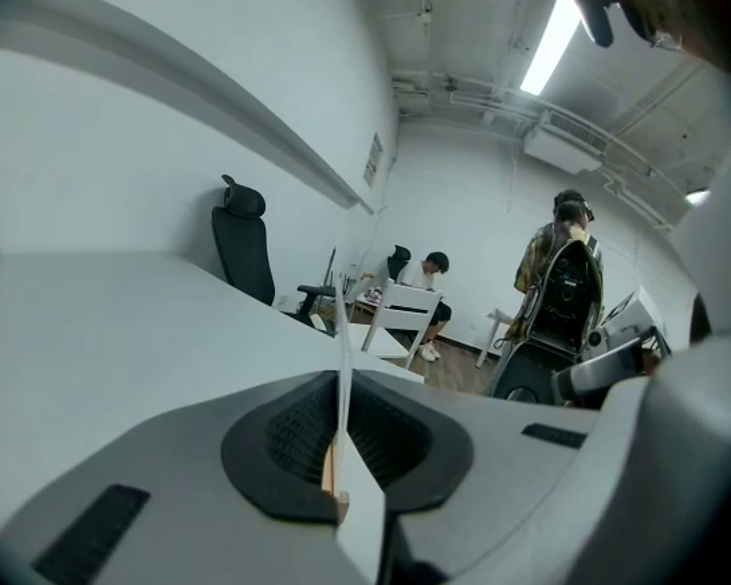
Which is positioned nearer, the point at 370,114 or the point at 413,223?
the point at 370,114

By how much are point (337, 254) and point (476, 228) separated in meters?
1.697

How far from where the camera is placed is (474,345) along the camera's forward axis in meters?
2.480

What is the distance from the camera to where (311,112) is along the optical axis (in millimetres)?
836

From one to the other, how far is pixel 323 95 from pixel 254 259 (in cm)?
102.7

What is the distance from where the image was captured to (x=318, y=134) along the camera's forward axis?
3.167 ft

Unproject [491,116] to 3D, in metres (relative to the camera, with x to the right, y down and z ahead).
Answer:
(1.566, -2.030, 1.739)

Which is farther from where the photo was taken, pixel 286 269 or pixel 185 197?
pixel 286 269

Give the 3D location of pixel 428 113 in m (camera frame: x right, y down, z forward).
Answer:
(0.858, -2.213, 1.988)

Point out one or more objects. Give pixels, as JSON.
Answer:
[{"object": "wooden holder", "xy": [331, 478]}, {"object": "card", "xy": [344, 340]}]

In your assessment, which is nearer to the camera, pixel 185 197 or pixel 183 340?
pixel 183 340

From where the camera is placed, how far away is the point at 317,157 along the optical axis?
1.075m

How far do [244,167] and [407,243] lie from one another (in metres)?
2.036

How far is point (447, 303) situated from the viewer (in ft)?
8.138

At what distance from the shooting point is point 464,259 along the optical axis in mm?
2359

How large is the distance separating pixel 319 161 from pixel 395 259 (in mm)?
1404

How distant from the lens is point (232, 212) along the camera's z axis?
655mm

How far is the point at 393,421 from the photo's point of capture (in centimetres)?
7.8
